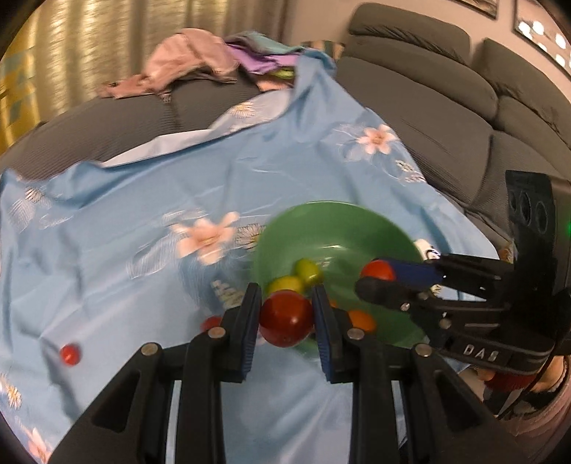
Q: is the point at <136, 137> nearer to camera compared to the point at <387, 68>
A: yes
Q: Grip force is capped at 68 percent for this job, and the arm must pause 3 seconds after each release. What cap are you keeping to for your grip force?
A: 68 percent
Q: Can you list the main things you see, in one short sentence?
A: I see a green bowl with round fruit-like items in it, a few red round items, a floral blue cloth, a dark sofa with some fabric on it, and my black gripper.
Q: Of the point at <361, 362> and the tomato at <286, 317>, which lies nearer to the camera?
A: the point at <361, 362>
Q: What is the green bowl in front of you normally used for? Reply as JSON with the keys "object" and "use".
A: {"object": "green bowl", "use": "holding food or other small items"}
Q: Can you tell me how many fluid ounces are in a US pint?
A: There are 16 US fluid ounces in a US pint.
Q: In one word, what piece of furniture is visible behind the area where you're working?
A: Sofa
